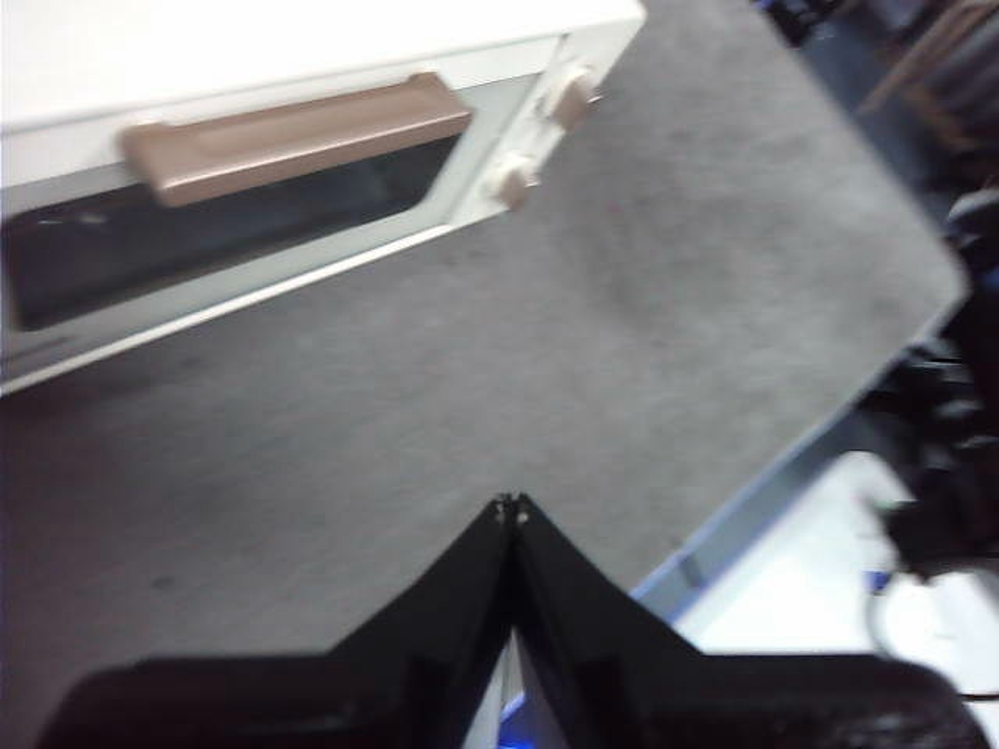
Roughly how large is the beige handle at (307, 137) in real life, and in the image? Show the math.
True size ≈ 13.1 cm
Edge pixels: (136, 169), (466, 109)
Size in pixels = √((466 − 136)² + (169 − 109)²) = 335 px
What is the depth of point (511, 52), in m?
0.33
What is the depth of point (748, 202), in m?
0.72
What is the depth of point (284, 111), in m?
0.26
